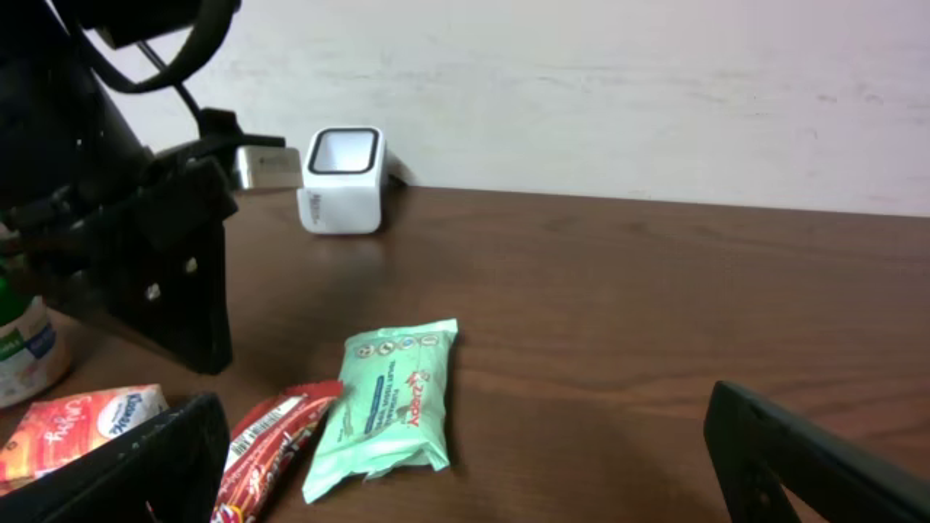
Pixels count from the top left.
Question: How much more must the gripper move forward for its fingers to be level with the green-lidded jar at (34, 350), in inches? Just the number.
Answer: 7.3

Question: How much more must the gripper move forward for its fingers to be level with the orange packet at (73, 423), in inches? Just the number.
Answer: 5.3

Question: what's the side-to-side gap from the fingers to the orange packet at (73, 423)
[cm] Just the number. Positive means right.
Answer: -22.6

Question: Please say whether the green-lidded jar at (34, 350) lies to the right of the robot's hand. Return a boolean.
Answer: False

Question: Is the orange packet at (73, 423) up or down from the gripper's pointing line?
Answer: down

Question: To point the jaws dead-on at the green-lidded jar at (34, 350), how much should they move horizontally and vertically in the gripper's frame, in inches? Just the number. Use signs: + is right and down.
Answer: -11.3, 4.5

